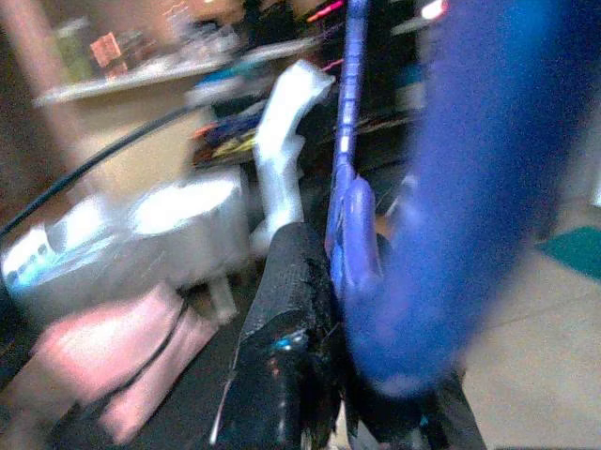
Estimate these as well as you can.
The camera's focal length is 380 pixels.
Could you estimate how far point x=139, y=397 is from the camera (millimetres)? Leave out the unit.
754
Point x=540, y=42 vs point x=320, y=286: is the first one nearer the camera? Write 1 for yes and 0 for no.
1
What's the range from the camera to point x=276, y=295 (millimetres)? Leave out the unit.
67
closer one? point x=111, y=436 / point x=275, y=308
point x=275, y=308
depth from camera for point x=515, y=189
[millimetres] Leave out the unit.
53
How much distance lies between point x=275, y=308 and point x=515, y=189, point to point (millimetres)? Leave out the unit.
41
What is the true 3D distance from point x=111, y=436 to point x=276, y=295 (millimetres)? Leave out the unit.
840
